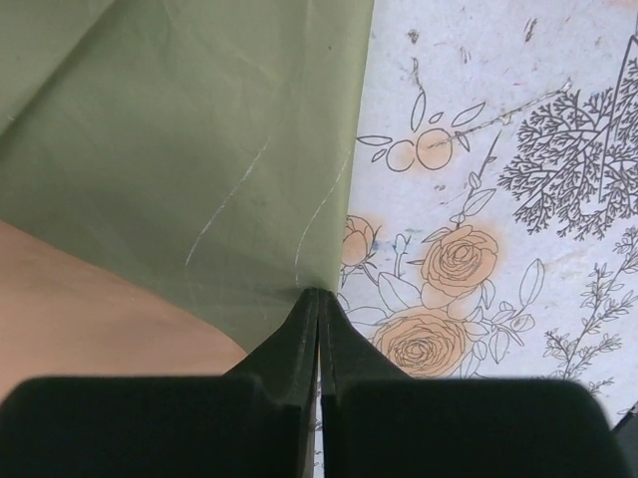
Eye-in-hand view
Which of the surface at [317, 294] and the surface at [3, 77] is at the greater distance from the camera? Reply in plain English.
Looks like the surface at [317, 294].
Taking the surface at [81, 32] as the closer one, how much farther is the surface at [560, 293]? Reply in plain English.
It's 57 millimeters deeper.
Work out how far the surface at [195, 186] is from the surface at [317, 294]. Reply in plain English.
I'd say 50 millimeters.
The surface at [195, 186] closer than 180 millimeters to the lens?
yes
